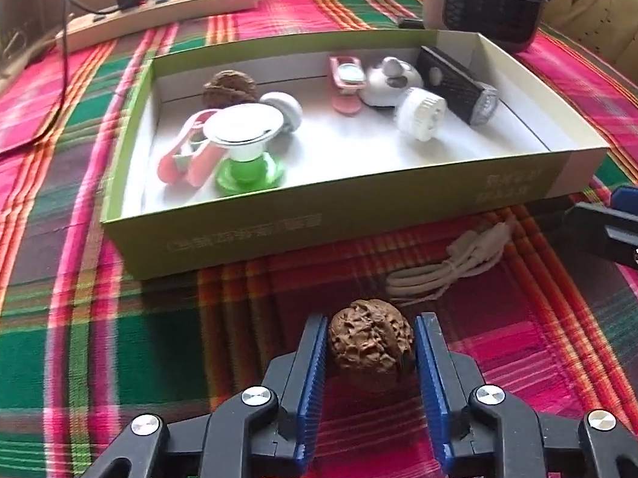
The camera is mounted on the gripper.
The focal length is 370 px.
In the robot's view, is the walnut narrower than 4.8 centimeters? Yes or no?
Yes.
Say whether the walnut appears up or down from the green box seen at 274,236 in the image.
down
